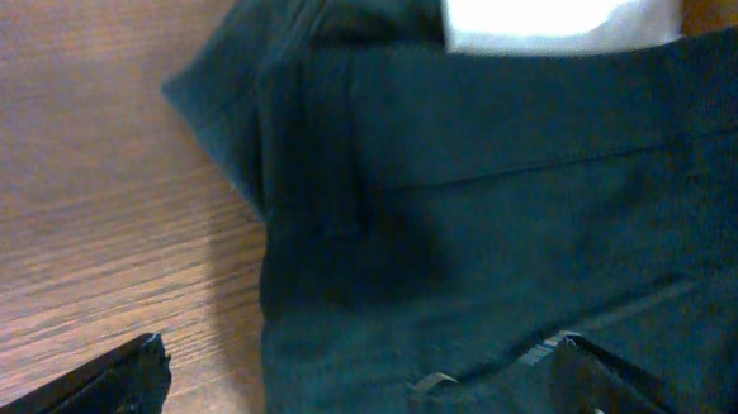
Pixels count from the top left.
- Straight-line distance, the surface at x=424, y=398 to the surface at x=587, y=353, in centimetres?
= 9.1
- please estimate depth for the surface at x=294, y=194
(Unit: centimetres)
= 15.5
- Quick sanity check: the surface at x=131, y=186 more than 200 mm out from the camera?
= no
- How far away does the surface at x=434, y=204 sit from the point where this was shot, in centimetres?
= 16.5
